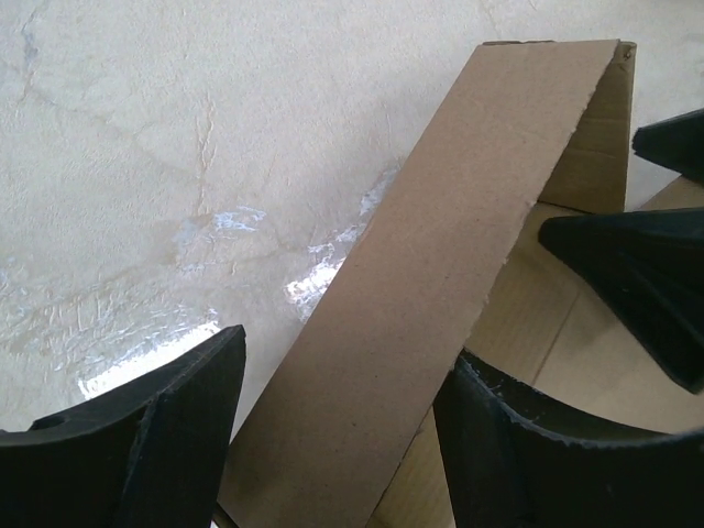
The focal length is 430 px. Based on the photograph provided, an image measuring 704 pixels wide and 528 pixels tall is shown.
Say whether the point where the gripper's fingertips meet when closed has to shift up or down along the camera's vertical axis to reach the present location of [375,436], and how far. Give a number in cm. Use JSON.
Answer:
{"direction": "down", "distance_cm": 2.0}

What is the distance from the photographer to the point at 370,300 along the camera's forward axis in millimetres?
129

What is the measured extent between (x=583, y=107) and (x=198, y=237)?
0.168 meters

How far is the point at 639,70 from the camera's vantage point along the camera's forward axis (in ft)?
0.805

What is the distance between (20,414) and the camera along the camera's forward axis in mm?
187

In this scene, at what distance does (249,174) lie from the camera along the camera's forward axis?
0.698ft

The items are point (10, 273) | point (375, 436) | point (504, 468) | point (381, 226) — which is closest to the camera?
point (504, 468)

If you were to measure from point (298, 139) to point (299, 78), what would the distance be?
3.3 centimetres

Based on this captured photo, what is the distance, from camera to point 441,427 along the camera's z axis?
0.126 meters

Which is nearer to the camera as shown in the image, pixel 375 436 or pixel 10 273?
pixel 375 436

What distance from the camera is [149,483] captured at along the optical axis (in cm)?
7.9

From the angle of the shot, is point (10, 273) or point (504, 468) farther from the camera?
point (10, 273)

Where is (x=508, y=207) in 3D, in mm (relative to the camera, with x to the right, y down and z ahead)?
(42, -17, 120)

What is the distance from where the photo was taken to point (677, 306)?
0.461 feet

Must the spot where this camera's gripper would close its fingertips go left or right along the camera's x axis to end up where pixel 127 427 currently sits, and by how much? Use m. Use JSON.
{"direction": "left", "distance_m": 0.031}

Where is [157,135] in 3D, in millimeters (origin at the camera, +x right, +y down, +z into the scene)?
(-100, -65, 211)

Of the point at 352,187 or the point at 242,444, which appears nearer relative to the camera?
the point at 242,444

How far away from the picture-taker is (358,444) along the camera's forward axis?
113mm

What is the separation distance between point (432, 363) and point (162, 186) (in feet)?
0.533

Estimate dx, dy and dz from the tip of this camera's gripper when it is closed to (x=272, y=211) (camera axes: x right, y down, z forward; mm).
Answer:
(-35, -52, 63)

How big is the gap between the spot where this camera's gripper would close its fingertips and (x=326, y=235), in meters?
0.076

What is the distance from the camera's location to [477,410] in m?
0.090

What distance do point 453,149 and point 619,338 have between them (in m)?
0.143

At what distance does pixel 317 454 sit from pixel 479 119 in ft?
0.371

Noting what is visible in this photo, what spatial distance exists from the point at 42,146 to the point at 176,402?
0.182 m

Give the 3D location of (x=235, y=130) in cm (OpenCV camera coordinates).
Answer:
(-6.2, -6.9, 21.5)

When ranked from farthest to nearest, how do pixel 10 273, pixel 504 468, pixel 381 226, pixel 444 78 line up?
1. pixel 444 78
2. pixel 10 273
3. pixel 381 226
4. pixel 504 468
